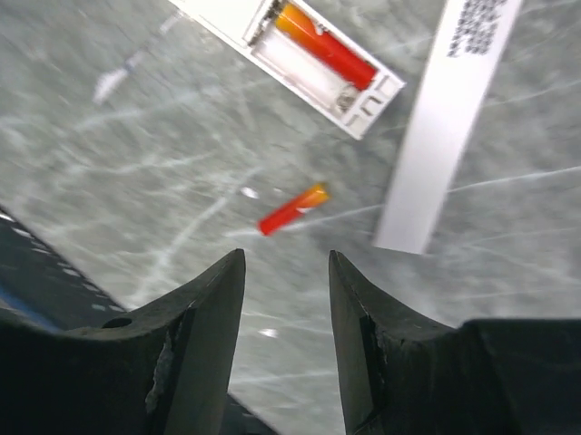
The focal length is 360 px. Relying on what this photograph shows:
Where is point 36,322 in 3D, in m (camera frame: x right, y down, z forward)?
(-0.192, 0.079, 0.261)

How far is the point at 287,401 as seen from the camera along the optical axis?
0.927 feet

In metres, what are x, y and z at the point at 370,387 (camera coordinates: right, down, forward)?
(0.013, 0.029, 0.061)

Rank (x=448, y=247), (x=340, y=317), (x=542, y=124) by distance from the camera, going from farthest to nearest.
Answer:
1. (x=448, y=247)
2. (x=542, y=124)
3. (x=340, y=317)

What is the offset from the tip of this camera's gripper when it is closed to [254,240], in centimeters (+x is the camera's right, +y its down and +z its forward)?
(-2.0, -0.4, 6.1)

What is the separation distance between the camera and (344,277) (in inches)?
4.32

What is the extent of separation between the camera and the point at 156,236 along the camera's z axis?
0.22 m

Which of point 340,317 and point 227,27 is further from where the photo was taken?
point 227,27

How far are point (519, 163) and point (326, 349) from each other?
16.6 cm

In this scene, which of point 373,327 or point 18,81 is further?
point 18,81

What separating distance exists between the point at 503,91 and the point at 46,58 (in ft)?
0.70

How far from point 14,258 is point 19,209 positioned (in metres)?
0.04

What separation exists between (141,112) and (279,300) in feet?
0.45

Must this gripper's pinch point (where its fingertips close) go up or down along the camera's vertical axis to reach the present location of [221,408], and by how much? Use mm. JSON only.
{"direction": "down", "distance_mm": 41}

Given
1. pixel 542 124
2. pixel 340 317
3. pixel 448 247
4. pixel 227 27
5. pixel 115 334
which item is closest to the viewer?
pixel 115 334

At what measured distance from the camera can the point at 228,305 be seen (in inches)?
4.66

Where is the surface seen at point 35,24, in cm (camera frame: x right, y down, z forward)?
(-12.1, -8.9, 16.4)

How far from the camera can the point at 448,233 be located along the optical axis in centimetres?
19.5

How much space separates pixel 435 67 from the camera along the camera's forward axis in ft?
0.50

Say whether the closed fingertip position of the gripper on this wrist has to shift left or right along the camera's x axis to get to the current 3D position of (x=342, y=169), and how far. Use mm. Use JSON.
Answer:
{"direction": "right", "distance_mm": 29}

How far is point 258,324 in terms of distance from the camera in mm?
244

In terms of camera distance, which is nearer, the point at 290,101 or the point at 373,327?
the point at 373,327

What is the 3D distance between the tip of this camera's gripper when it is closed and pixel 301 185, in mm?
54

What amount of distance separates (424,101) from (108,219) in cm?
18.7

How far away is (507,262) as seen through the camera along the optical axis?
200 mm

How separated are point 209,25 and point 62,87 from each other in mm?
94

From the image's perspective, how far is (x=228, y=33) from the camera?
0.14 m
